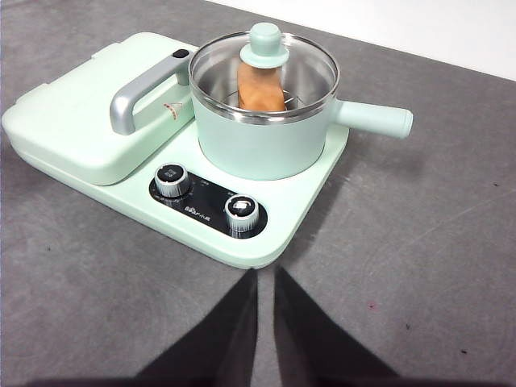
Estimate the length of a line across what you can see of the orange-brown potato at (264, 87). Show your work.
Physical size ≈ 4.6 cm
Opposite edges: (238, 87), (281, 87)
Size in pixels = 281 − 238 = 43 px
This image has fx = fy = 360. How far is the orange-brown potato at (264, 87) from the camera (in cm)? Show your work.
Distance = focal length × physical size ÷ size in pixels = 360 × 4.6 ÷ 43 = 38.5 cm
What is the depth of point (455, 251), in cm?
41.2
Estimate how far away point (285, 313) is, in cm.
9.2
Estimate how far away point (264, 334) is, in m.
0.35
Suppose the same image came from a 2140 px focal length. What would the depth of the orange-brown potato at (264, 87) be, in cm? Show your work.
Distance = focal length × physical size ÷ size in pixels = 2140 × 4.6 ÷ 43 = 228.9 cm
